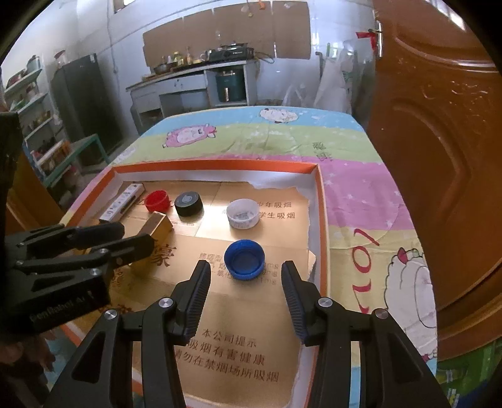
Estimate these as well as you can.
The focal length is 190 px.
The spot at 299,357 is 0 cm above the table.
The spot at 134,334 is 7 cm above the table.
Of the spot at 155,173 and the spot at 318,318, the spot at 155,173 is lower.
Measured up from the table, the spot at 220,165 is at 3 cm.
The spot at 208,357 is 0 cm above the table.
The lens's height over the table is 14 cm.
